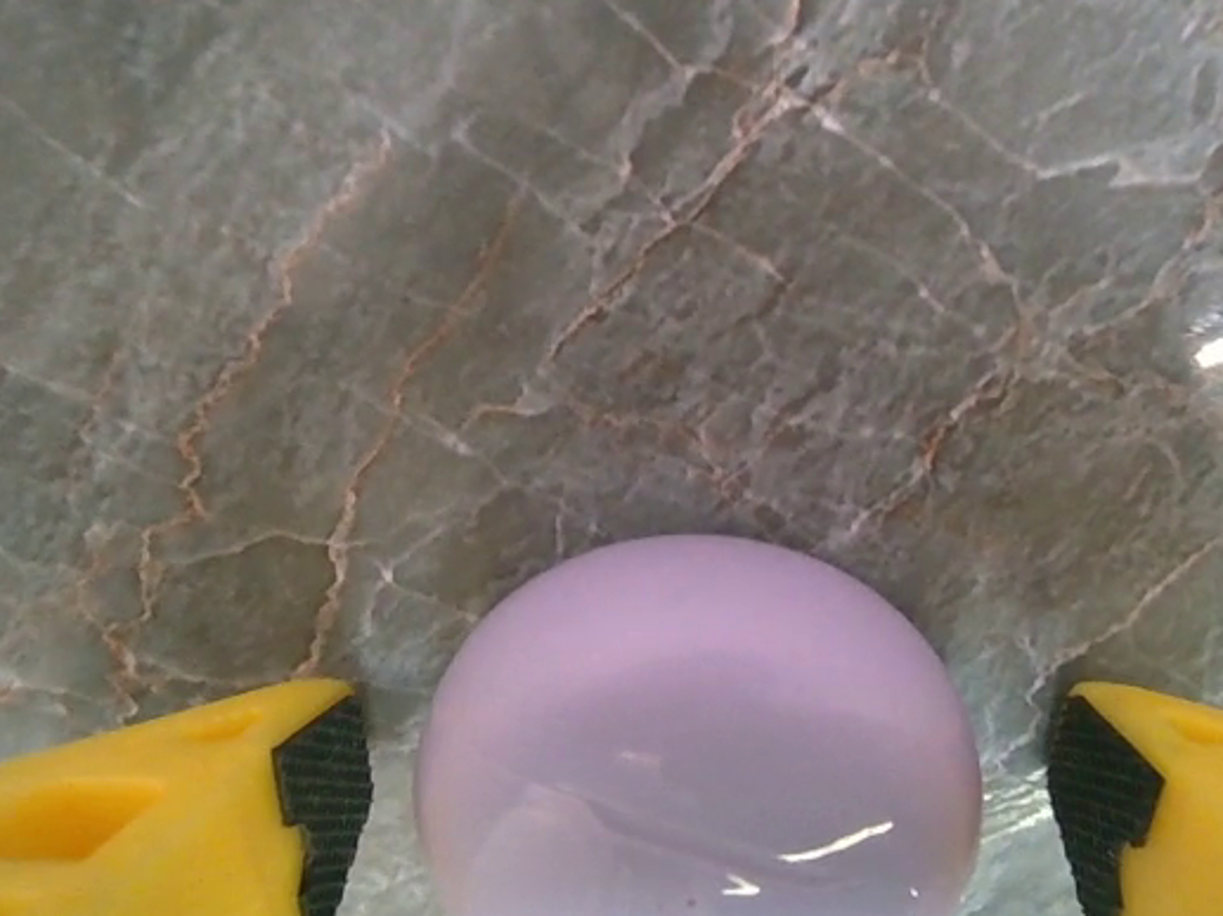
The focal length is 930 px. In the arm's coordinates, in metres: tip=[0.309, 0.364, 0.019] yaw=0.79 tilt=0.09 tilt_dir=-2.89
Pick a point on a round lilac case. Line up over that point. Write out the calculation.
Round lilac case: pixel (699, 751)
Where the gripper would land: (711, 723)
Offset right in the picture ≈ 0.000 m
Offset up in the picture ≈ 0.011 m, ignoring height (the point only appears below the landing spot because of the viewpoint)
Picture right, in the arm's axes = (cos(yaw), sin(yaw)) = (cos(0.79), sin(0.79)) = (0.704, 0.710)
Picture up, in the arm's axes = (-sin(yaw), cos(yaw)) = (-0.710, 0.704)
Move = offset right * picture right + offset up * picture up = 0.000 * (0.704, 0.710) + 0.011 * (-0.710, 0.704) = (-0.008, 0.008) m
Goal = tip + move = (0.309, 0.364) + (-0.008, 0.008) = (0.301, 0.372) m
Length of the move = sqrt((-0.008)^2 + 0.008^2) = 0.011 m
Lined up to begin with (within 0.02 m)? 0.011 < 0.02, so yes
